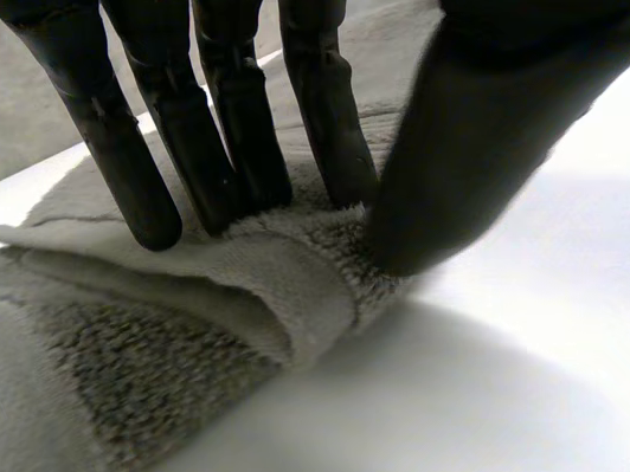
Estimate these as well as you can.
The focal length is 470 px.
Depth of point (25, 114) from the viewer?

55.8 cm.

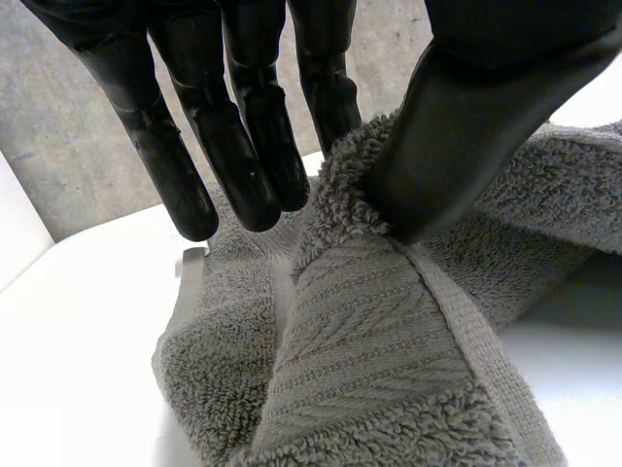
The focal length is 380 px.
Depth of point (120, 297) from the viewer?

38.4 cm.

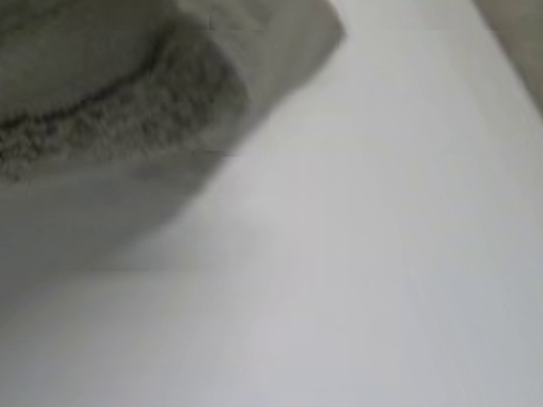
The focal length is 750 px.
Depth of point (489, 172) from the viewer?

58.0 cm.

